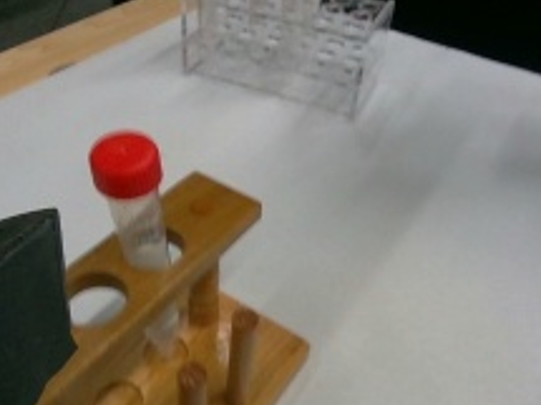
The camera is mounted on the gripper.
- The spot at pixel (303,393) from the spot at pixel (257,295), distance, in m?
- 0.062 m
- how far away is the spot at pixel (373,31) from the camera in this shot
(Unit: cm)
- 40.5 cm
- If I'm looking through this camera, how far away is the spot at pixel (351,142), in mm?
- 416 mm
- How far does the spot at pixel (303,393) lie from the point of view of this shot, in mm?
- 254 mm
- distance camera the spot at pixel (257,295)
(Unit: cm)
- 29.6 cm
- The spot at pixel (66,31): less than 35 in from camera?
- Yes
